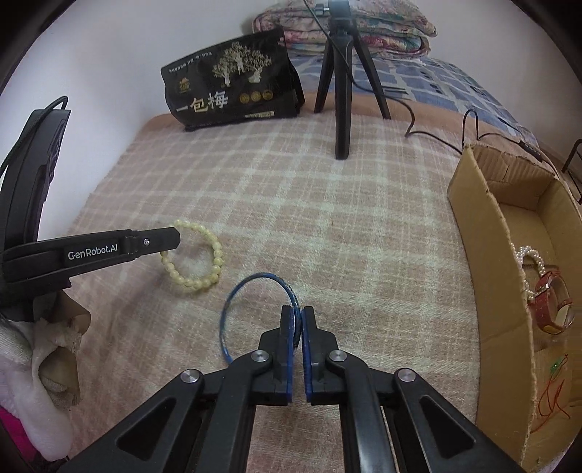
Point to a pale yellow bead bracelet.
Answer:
(192,254)

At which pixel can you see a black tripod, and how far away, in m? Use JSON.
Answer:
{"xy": [340, 91], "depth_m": 0.198}

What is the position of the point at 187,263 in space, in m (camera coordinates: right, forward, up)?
(-0.097, 0.191, -0.009)

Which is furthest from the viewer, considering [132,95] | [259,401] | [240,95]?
[132,95]

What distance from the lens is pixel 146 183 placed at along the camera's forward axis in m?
0.277

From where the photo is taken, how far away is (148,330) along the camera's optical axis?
16.2 centimetres

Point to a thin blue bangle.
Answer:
(232, 302)

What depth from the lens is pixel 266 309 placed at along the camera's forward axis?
0.519 feet

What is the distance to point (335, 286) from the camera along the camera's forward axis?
0.159m

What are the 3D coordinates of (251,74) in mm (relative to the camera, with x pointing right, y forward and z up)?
(-62, 251, 265)

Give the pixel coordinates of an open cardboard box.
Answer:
(487,233)

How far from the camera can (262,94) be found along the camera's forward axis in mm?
273

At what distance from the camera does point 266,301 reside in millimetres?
161

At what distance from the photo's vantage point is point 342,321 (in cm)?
14.5

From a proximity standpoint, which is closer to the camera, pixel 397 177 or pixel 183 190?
pixel 397 177

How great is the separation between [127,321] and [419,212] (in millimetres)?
297

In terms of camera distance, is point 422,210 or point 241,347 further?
point 422,210

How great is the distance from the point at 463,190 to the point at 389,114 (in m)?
0.200

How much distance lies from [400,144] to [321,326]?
23.5cm

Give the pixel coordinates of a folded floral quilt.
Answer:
(393, 28)

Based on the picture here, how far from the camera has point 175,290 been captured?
0.179 metres

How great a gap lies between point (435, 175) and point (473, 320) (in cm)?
16.0

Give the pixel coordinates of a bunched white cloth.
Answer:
(32, 364)
